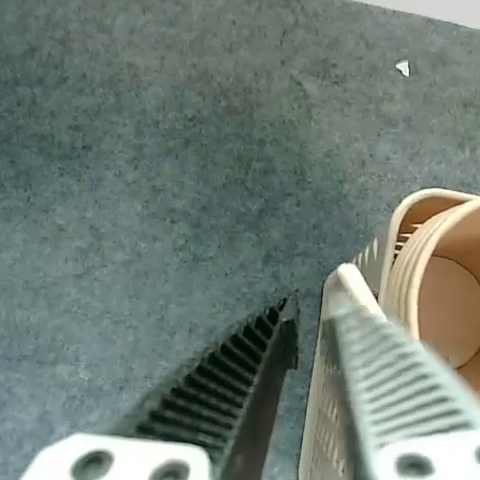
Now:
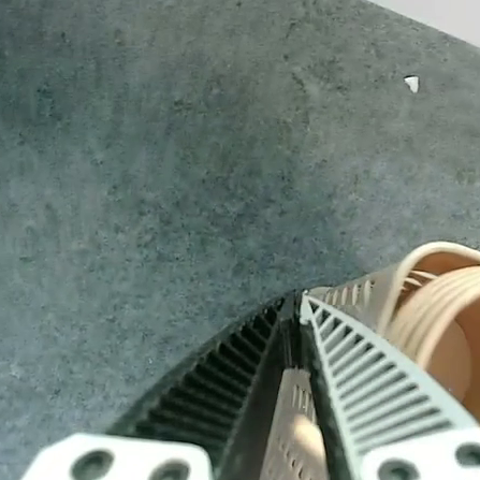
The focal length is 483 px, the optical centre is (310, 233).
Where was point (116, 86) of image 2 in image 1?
[135, 113]
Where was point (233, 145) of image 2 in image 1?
[246, 149]
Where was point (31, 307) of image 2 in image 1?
[89, 316]
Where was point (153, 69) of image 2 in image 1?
[165, 93]
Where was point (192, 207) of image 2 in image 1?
[217, 209]
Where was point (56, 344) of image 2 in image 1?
[115, 345]
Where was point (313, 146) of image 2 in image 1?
[318, 139]
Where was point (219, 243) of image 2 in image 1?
[246, 237]
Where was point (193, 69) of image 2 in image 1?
[201, 87]
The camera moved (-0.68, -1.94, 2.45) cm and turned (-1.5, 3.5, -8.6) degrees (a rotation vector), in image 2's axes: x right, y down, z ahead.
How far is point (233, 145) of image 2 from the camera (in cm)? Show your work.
Same point in image 1: (246, 149)
Lens distortion: small
With the camera's turn undone = (246, 149) rotated by (1.5, -3.5, 8.6) degrees = (230, 124)
Disparity in y = 124 - 145 = -21 px
Pixels from centre = 124 - 233 = -109 px
Depth = (focal length · move down - pixels from centre · move ahead) / disparity = (483 · (-1.94) - (-109) · 2.45) / (-21) = (-937.02 - (-267.05)) / (-21) = -669.97 / (-21) = 31.9 cm
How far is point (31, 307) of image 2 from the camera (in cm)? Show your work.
Same point in image 1: (89, 316)
Lens distortion: small
With the camera's turn undone = (89, 316) rotated by (1.5, -3.5, 8.6) degrees = (44, 268)
Disparity in y = 268 - 307 = -39 px
Pixels from centre = 268 - 233 = 35 px
Depth = (focal length · move down - pixels from centre · move ahead) / disparity = (483 · (-1.94) - 35 · 2.45) / (-39) = (-937.02 - 85.75) / (-39) = -1022.77 / (-39) = 26.2 cm
